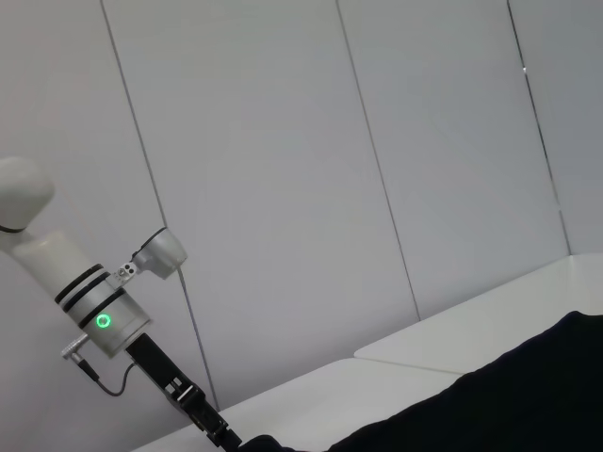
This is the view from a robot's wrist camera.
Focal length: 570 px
Based on this photo, what's the distance between the spot at pixel <158, 210> and the pale panelled wall located at <283, 189>? I need it in mm. Tell me briefly. -> About 205 mm, straight-line.
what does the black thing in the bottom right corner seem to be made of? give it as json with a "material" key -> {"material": "probably fabric, but it's too dark to be sure"}
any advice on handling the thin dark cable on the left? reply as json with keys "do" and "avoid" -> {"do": "leave it some slack and keep it clear of moving parts", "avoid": "tugging on it or bending it sharply"}
I want to know how far the pale panelled wall located at <283, 189> is from the camera. I need it in mm. Tell me briefly. -> Around 940 mm.
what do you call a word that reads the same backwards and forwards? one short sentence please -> it's called a palindrome.
Depth to the spot at pixel <138, 132>, please. I need it in mm. Tell me briefly. -> Approximately 850 mm.
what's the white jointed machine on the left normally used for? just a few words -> gripping and moving things
Which lies at the greater depth: the spot at pixel <569, 391> or the spot at pixel <171, 66>? Tell me briefly. -> The spot at pixel <171, 66> is deeper.
